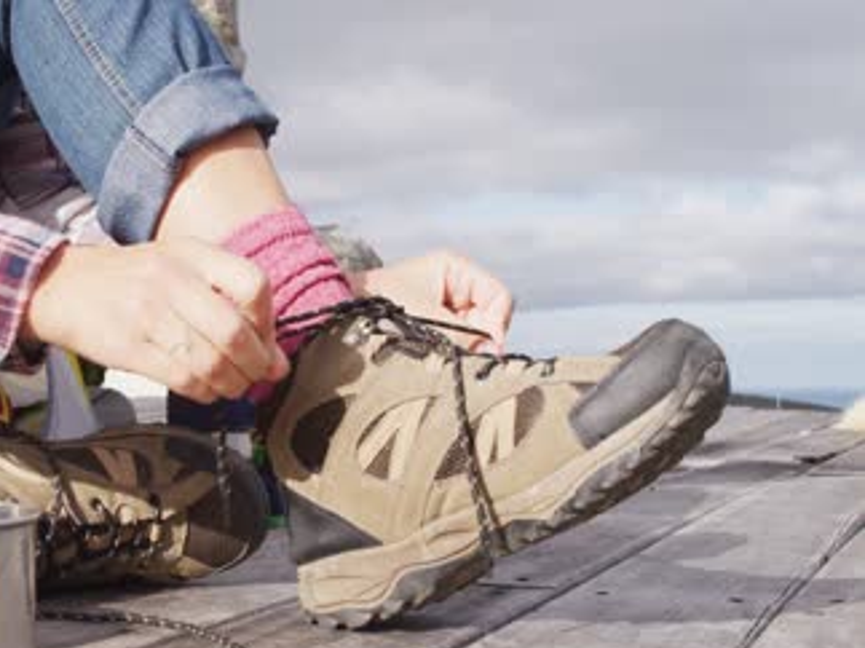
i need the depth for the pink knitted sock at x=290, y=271 1.354 m
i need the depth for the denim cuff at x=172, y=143 1.323 m
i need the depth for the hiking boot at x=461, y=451 1.326 m
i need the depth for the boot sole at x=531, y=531 1.314 m
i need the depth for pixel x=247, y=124 1.338 m
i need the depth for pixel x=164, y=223 1.344 m
